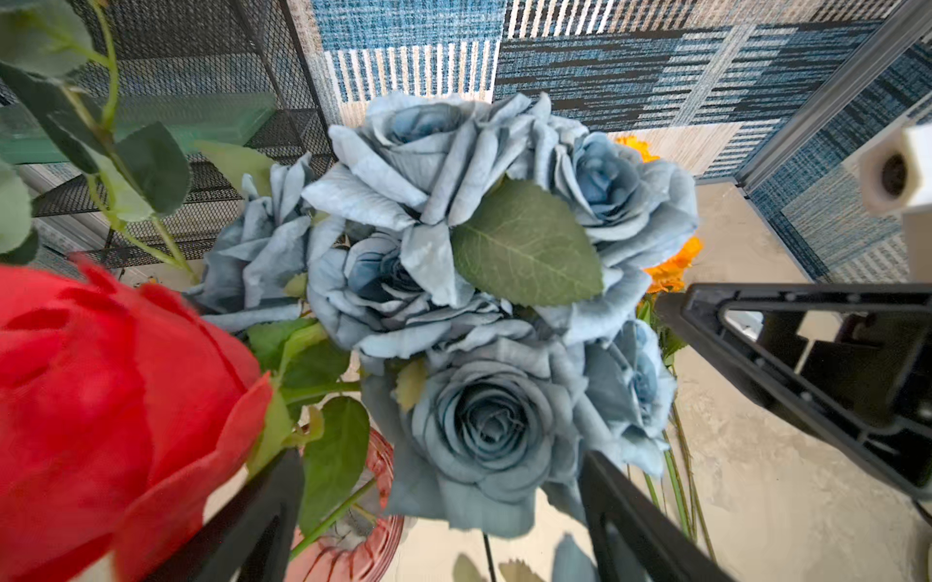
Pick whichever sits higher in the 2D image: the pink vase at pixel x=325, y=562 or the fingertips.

In the 2D image, the fingertips appear higher than the pink vase at pixel x=325, y=562.

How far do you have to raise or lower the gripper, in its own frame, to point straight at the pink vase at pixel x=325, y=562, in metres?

The gripper should go 0.16 m down.

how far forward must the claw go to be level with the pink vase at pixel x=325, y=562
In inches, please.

Around 2 in to go.

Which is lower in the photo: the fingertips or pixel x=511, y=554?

Pixel x=511, y=554 is lower in the photo.

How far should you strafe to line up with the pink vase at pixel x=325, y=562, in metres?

Roughly 0.08 m to the left.

